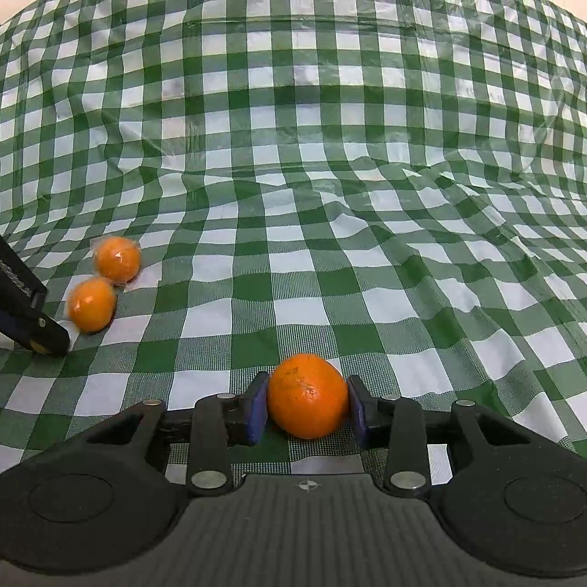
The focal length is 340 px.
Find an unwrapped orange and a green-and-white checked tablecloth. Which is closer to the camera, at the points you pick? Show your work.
Unwrapped orange: pixel (308, 396), depth ≈ 12.0 cm
Green-and-white checked tablecloth: pixel (357, 181), depth ≈ 38.0 cm
Compare the depths: 12.0 < 38.0
Closer: unwrapped orange
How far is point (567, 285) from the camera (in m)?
0.237
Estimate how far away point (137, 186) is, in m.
0.363
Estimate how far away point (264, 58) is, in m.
0.360
